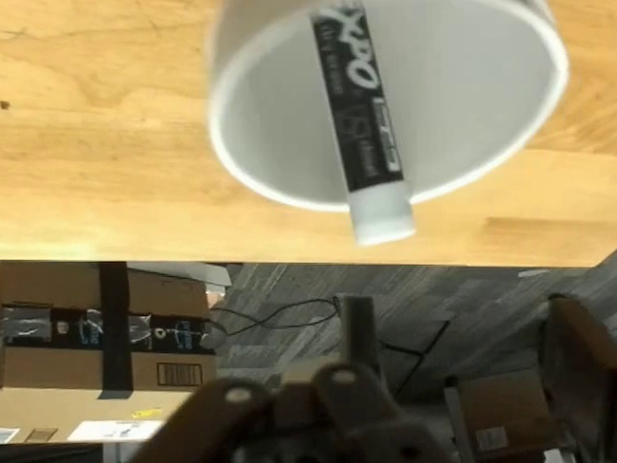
depth at the marker pen at [363, 115] (m)	0.18
the spot at pixel [540, 46] vs the spot at pixel [435, 168] nearer	spot at pixel [540, 46]
the spot at pixel [139, 53] distance to camera (m)	0.33
the spot at pixel [252, 376] depth (m)	3.19
